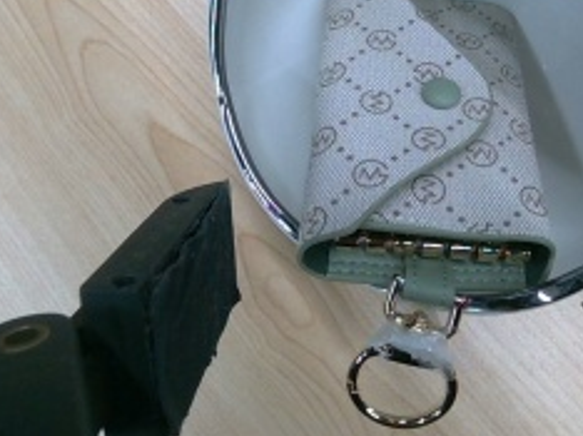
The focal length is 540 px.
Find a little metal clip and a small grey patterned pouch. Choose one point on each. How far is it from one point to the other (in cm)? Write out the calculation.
Little metal clip: pixel (407, 342), depth ≈ 13.3 cm
Small grey patterned pouch: pixel (424, 213), depth ≈ 13.1 cm
Gap across the image ≈ 3.2 cm
Depth gap = 13.3 − 13.1 = 0.2 cm
Straight-line distance = √(gap across the image² + depth gap²) = √(3.2² + 0.2²) = 3.2 cm
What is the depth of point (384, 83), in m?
0.15
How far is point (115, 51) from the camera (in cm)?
21.5
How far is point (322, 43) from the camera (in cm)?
16.7
